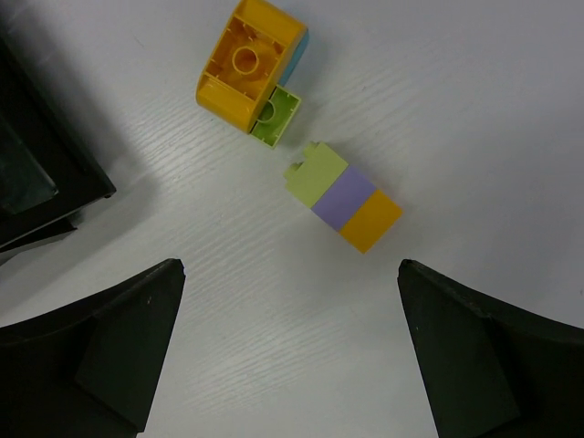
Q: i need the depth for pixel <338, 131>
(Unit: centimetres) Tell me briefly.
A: That's 21.3 centimetres.
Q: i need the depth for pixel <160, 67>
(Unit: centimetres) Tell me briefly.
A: That's 21.5 centimetres.
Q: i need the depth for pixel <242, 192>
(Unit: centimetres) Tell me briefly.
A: That's 22.5 centimetres.
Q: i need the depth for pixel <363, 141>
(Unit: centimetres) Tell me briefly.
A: That's 21.3 centimetres.
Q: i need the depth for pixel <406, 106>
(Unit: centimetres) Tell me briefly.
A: That's 20.7 centimetres.
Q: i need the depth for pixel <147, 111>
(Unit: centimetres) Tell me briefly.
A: That's 22.0 centimetres.
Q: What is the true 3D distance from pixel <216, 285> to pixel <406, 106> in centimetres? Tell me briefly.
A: Roughly 16.2 centimetres.
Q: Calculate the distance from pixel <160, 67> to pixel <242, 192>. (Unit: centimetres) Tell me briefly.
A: It comes to 8.9 centimetres.
